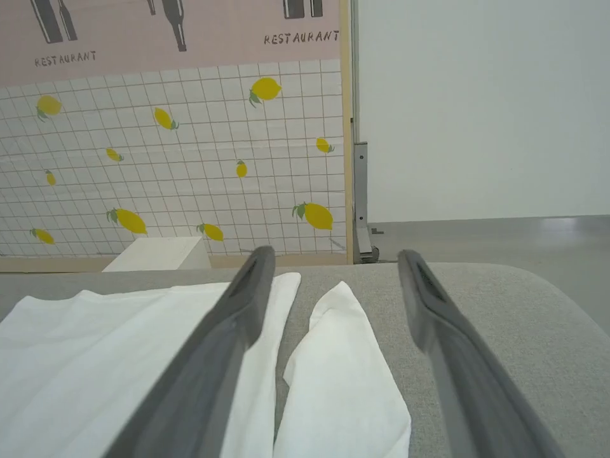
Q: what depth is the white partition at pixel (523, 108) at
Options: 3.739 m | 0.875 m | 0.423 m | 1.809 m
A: 0.875 m
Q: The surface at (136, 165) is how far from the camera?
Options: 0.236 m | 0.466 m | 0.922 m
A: 0.922 m
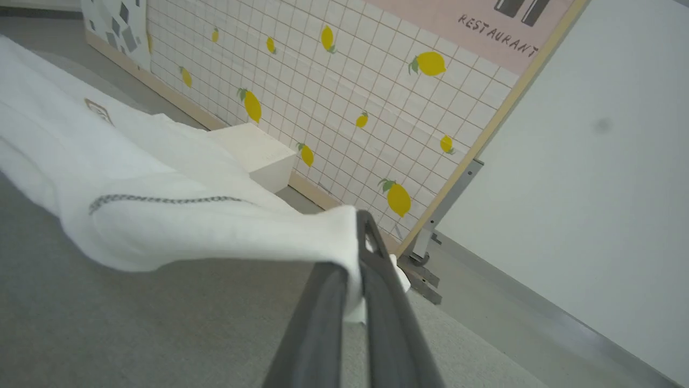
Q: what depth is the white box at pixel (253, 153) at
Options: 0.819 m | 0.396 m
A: 0.819 m
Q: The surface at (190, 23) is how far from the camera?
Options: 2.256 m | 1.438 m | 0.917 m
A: 0.917 m
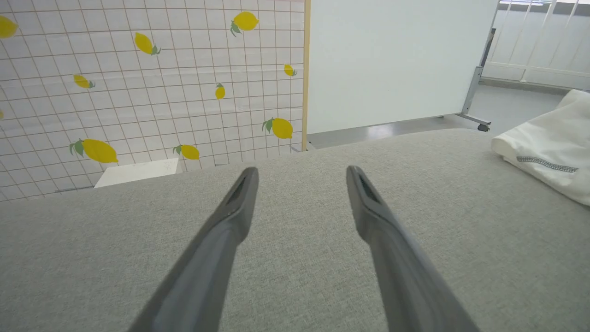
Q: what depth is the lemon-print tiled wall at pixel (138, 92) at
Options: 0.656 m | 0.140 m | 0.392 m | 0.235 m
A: 0.656 m
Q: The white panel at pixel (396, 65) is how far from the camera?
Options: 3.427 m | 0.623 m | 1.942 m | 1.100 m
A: 1.100 m
